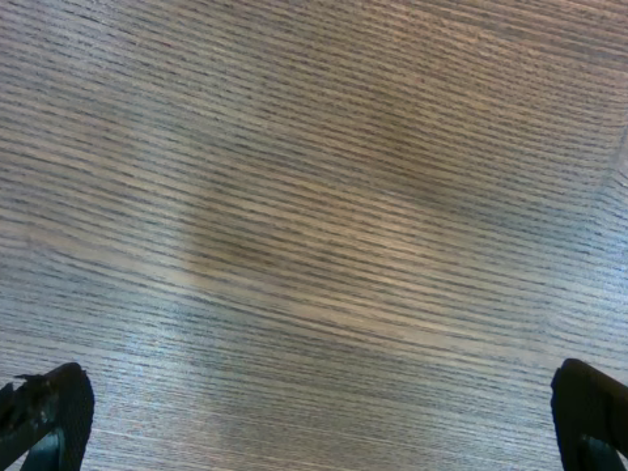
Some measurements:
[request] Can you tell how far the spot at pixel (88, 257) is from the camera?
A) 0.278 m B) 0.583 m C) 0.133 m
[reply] C) 0.133 m
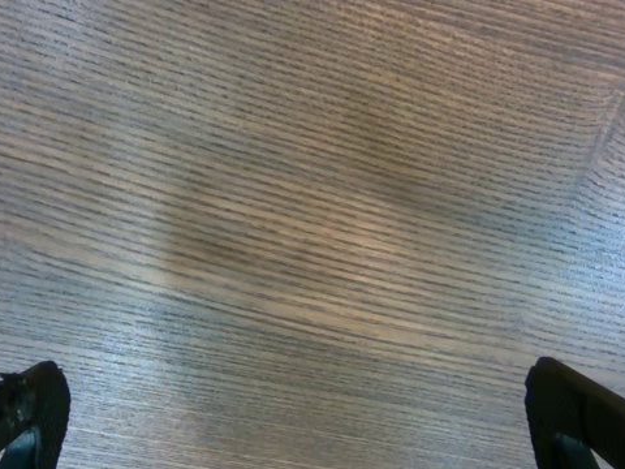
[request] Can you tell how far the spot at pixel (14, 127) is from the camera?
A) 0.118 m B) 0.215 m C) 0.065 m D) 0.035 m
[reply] A) 0.118 m
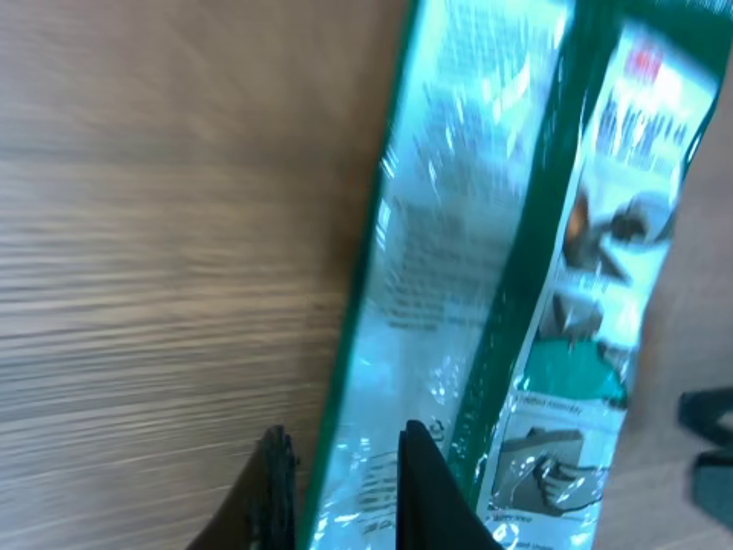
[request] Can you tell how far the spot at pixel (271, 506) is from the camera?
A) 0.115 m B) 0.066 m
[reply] B) 0.066 m
